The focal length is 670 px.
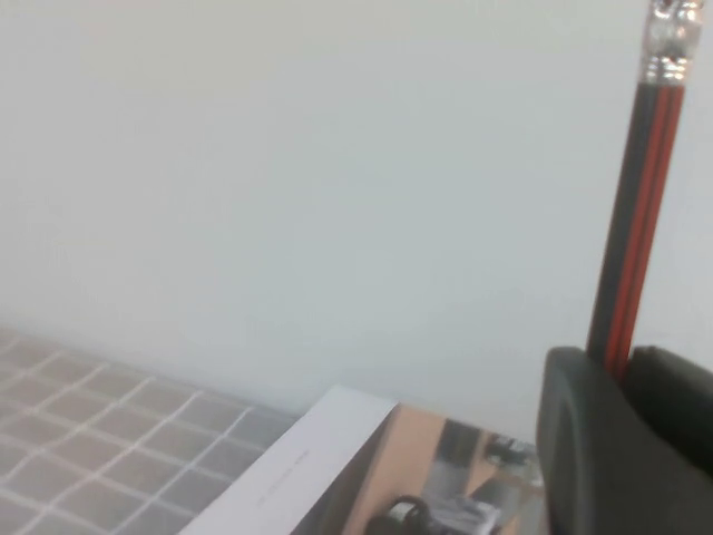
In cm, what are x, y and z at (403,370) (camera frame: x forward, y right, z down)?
(49.3, 4.1, 7.0)

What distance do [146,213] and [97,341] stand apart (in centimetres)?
14.9

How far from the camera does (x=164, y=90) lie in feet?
1.652

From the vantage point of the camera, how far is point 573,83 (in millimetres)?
386

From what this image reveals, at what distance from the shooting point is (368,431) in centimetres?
43.5

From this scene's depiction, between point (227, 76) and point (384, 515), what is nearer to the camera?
point (384, 515)

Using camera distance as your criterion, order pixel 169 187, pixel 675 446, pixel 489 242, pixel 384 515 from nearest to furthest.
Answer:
1. pixel 675 446
2. pixel 384 515
3. pixel 489 242
4. pixel 169 187

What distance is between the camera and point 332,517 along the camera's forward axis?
35.6 cm

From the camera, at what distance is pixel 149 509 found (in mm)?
437

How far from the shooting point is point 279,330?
531 millimetres

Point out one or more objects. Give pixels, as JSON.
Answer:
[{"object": "pen", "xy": [637, 211]}]

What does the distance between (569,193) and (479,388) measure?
0.150m

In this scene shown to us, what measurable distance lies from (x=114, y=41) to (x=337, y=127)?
0.191 meters

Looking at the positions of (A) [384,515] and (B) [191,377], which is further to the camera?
(B) [191,377]

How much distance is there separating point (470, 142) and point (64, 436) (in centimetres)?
36.2

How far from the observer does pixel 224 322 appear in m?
0.552

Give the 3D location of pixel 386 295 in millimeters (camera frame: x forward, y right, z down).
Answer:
(480, 27, 15)

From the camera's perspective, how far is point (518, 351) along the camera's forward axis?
1.478 feet
